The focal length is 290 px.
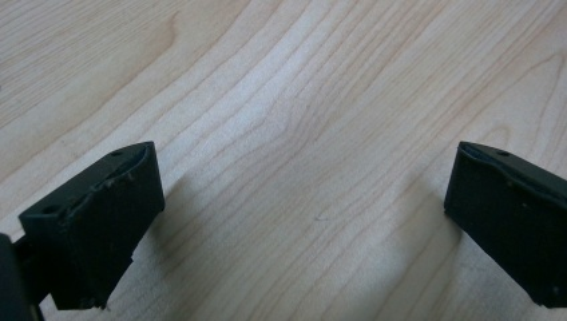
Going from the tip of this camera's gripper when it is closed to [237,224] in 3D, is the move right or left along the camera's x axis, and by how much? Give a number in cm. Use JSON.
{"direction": "left", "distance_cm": 2.5}

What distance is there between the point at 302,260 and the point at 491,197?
54mm

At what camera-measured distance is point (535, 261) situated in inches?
2.42

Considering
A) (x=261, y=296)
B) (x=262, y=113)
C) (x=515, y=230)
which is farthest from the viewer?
(x=262, y=113)

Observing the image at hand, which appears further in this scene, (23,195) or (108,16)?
(108,16)

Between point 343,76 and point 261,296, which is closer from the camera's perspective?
point 261,296

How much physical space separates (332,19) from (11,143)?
0.440ft

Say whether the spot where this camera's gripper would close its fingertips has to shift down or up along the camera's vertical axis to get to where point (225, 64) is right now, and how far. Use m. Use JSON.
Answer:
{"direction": "up", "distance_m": 0.041}

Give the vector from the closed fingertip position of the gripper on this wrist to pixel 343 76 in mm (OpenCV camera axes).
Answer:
(14, -35, 4)

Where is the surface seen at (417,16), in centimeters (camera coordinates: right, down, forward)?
(6.0, -6.4, 12.8)

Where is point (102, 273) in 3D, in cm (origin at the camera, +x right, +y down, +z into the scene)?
(-3.8, 2.3, 6.0)

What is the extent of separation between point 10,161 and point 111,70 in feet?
0.16

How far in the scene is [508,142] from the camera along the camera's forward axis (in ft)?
0.35

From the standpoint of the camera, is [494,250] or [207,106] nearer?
[494,250]

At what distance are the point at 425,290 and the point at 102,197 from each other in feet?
0.30

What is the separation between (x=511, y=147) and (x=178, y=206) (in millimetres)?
120

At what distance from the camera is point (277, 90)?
113 millimetres

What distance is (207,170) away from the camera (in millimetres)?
101

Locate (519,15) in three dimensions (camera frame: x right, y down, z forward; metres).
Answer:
(0.105, -0.065, 0.129)

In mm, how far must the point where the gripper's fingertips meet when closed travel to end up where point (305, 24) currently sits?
63

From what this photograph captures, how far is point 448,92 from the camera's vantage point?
11.3 cm

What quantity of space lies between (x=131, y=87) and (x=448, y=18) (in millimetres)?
138

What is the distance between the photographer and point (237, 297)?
3.39 inches

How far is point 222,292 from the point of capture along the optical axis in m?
0.09

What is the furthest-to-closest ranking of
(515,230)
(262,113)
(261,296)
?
1. (262,113)
2. (261,296)
3. (515,230)

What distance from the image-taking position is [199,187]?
0.324 ft

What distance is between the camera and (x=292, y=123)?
0.11 metres
